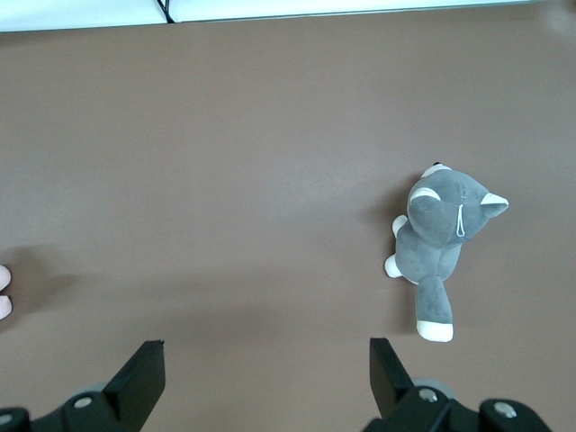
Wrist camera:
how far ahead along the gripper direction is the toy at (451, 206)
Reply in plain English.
Close to 32.5 centimetres.
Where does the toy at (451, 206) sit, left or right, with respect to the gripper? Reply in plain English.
Should be right.
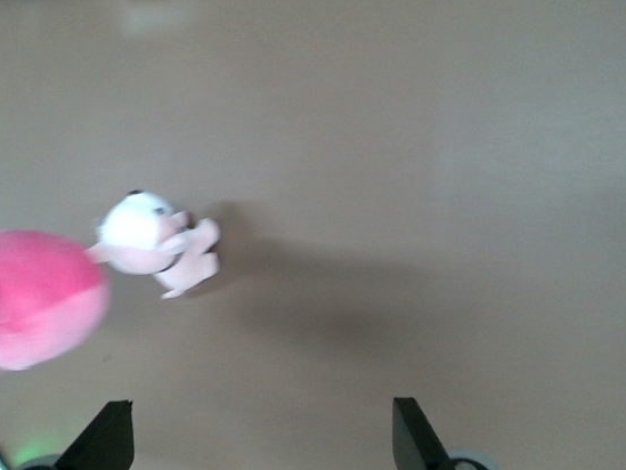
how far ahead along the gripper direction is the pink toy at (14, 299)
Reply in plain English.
Close to 18.1 centimetres.
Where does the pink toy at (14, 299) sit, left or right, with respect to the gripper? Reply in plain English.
Should be left.
